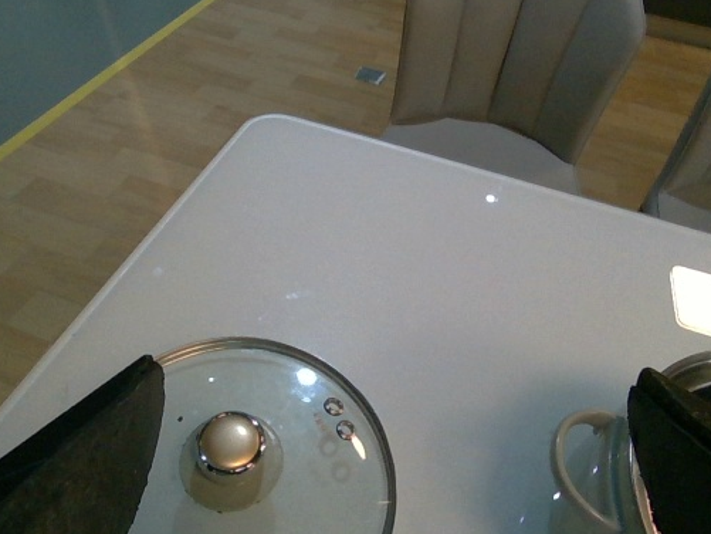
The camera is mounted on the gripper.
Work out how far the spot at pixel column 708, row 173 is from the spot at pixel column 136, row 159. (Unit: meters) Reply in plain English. Best guess: 1.67 meters.
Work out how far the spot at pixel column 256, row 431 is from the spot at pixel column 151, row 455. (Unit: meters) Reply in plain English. Best guess: 0.29 meters.
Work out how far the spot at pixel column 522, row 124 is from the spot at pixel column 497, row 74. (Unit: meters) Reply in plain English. Best guess: 0.14 meters.
